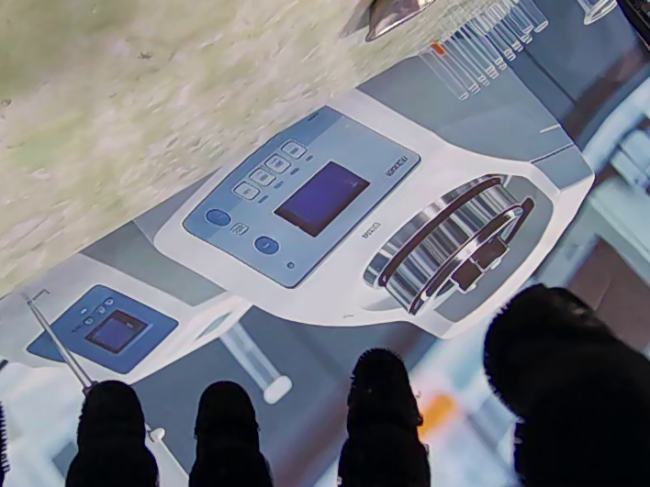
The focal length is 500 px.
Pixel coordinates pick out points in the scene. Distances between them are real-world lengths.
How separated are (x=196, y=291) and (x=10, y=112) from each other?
1.200ft

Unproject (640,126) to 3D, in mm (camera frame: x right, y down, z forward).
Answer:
(612, -229, 1147)

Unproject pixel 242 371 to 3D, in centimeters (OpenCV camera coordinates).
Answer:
(-9.4, 14.7, 56.0)

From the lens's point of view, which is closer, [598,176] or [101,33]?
[101,33]

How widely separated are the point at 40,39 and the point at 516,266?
2.466ft

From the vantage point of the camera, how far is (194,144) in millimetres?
473

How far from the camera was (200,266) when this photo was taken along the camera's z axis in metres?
0.590

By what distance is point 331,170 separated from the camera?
0.740 meters

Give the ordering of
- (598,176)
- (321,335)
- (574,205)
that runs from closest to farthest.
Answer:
(321,335) → (574,205) → (598,176)

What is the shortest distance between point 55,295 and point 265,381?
0.255 m

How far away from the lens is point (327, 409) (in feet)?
1.927

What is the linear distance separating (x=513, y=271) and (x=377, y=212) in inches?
9.20

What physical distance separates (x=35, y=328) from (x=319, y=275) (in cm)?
34.8

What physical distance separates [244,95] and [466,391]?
474 millimetres

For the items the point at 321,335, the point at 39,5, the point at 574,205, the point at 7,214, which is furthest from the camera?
the point at 574,205

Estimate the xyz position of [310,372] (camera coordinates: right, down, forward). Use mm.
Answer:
(-18, 154, 597)

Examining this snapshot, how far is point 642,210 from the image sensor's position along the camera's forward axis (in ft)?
3.418

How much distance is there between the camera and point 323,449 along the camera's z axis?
566 millimetres

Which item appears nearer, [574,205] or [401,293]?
[401,293]

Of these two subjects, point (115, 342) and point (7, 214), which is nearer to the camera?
point (7, 214)

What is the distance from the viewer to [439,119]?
2.935ft

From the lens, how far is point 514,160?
36.89 inches

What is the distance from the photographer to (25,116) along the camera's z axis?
240mm
